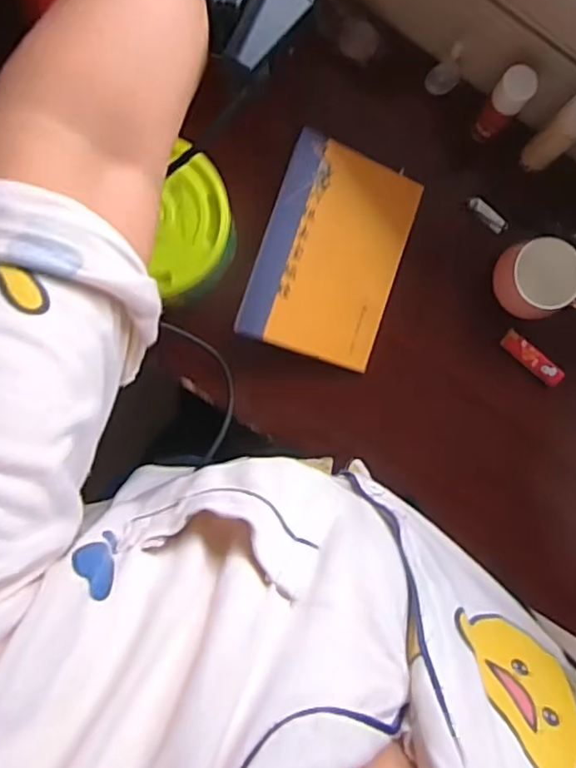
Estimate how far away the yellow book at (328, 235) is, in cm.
64.5
